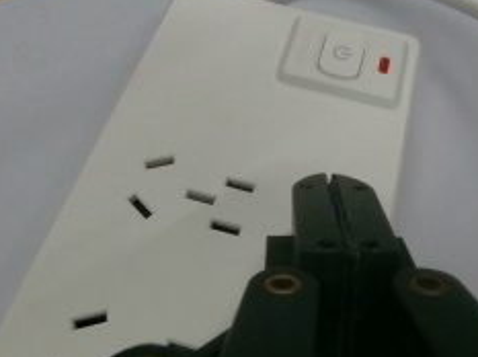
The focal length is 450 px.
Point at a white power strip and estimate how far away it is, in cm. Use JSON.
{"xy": [269, 91], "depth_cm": 13.4}
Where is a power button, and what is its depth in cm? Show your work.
Pixel: (341, 56)
Edge pixels: (323, 50), (361, 58)
Apparent size = sqrt((361 - 323)^2 + (58 - 50)^2) = 39 px
Actual size: about 1.2 cm
Depth = focal length * actual size / apparent size = 450 * 1.2 / 39 = 13.8 cm
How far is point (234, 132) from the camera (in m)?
0.127
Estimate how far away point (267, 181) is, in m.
0.121
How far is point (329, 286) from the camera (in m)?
0.079
